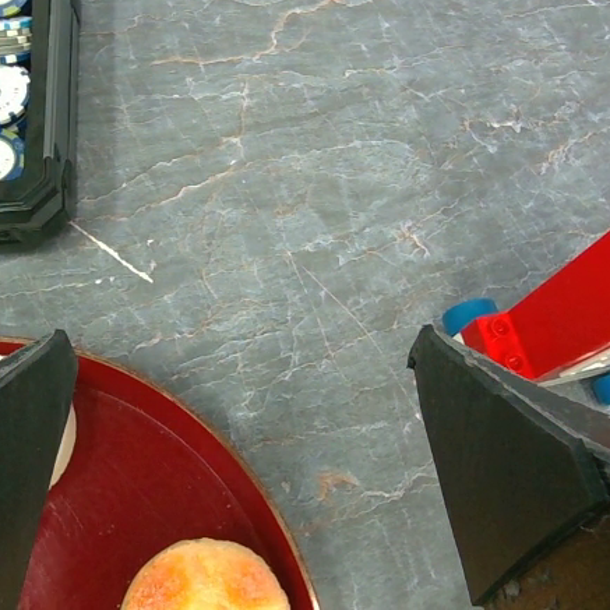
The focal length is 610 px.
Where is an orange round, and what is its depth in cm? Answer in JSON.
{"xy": [205, 574], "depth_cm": 22.7}
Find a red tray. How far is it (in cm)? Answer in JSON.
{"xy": [155, 487], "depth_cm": 26.8}
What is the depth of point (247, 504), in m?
0.26
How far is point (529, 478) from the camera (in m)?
0.09
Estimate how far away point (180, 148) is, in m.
0.35
